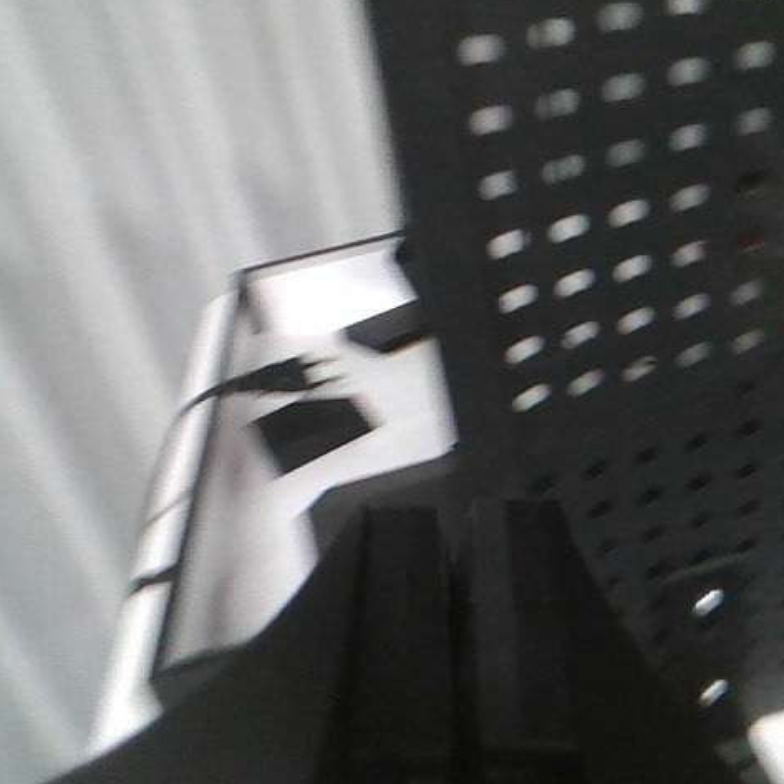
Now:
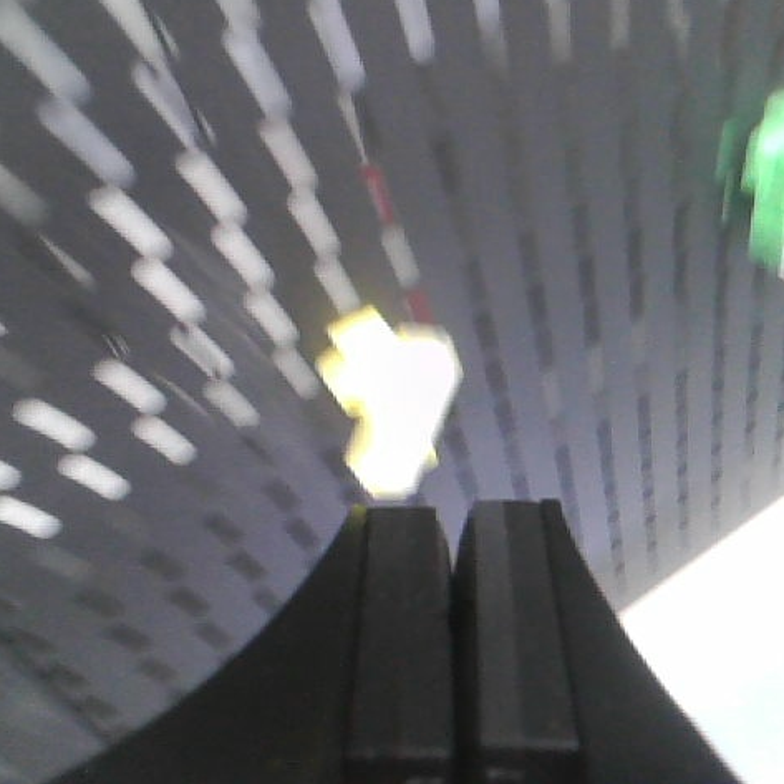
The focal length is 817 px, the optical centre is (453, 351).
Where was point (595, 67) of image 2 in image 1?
out of view
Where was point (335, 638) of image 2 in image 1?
on the gripper
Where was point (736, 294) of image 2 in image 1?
out of view
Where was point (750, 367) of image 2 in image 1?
out of view
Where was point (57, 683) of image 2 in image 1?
[528, 480]
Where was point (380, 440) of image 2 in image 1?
out of view
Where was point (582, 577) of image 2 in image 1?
on the gripper
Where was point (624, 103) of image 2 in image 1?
out of view
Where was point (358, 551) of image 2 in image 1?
on the gripper
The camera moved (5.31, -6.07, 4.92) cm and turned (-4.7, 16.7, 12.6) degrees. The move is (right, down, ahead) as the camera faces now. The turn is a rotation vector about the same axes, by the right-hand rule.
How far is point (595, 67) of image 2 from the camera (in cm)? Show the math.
Same point in image 1: out of view, so can't triangulate
Depth by eye: about 19.2 cm
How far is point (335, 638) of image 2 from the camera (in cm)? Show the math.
Same point in image 1: it moves with the camera, so can't triangulate
Depth by eye: about 8.1 cm
